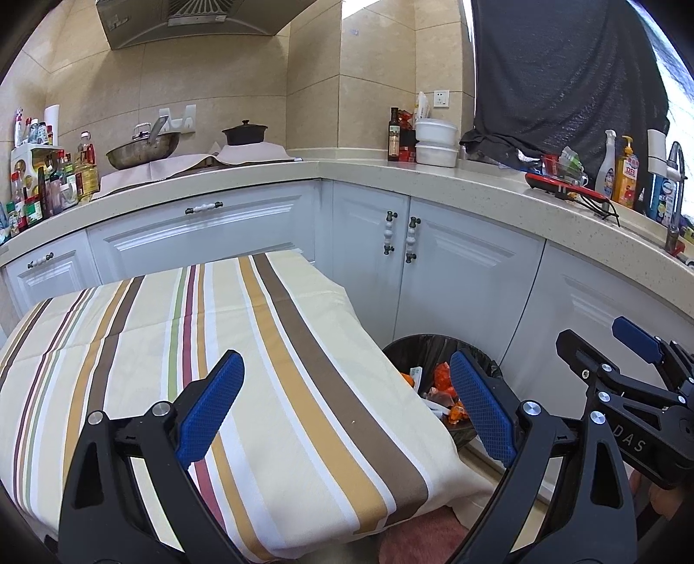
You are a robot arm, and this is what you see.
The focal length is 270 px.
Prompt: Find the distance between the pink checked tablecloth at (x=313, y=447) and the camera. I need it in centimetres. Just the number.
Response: pink checked tablecloth not visible

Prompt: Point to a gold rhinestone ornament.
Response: no gold rhinestone ornament in this image

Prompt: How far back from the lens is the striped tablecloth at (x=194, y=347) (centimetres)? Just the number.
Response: 29.3

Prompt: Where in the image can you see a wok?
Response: (x=140, y=149)

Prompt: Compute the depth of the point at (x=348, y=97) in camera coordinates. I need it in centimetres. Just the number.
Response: 87.8

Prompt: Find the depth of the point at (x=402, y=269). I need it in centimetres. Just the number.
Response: 70.9

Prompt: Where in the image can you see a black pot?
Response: (x=245, y=132)

